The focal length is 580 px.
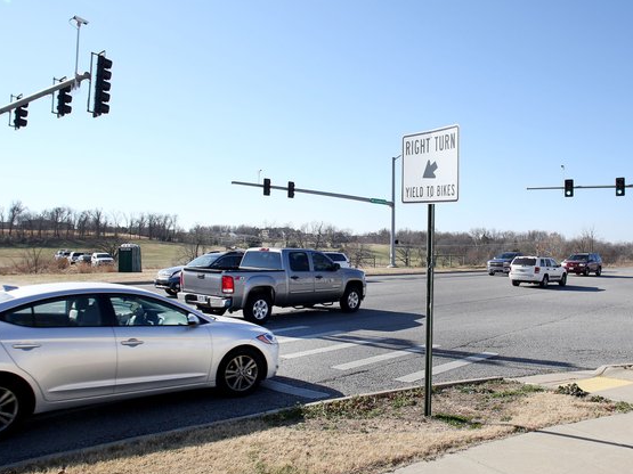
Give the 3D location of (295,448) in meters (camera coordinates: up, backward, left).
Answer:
(-1.76, -4.80, 0.17)

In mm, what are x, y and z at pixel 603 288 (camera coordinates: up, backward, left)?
(-2651, -29013, -14670)

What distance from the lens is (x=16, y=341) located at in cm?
557

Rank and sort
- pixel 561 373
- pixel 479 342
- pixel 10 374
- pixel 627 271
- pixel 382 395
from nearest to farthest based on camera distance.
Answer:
1. pixel 10 374
2. pixel 382 395
3. pixel 561 373
4. pixel 479 342
5. pixel 627 271

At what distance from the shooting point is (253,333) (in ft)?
24.0

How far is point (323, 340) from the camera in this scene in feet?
37.8

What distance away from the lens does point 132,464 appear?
4.47m

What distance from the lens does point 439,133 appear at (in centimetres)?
561

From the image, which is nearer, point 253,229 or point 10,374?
point 10,374

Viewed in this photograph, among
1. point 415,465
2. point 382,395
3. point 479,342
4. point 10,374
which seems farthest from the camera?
point 479,342

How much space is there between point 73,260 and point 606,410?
1888 inches

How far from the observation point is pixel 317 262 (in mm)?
15547

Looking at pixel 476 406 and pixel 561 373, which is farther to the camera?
pixel 561 373

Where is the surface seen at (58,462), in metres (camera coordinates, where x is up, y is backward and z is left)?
(-1.77, -4.61, 2.02)

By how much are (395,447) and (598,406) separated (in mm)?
2806

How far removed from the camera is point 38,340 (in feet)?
18.7

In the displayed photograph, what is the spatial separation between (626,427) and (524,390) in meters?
1.78

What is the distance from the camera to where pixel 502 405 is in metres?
6.41

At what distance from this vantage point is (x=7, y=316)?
18.7 feet

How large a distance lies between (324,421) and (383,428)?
644 mm

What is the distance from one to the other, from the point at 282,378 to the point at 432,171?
3.97 meters

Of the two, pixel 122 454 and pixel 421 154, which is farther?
pixel 421 154

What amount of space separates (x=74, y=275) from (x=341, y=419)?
94.2ft
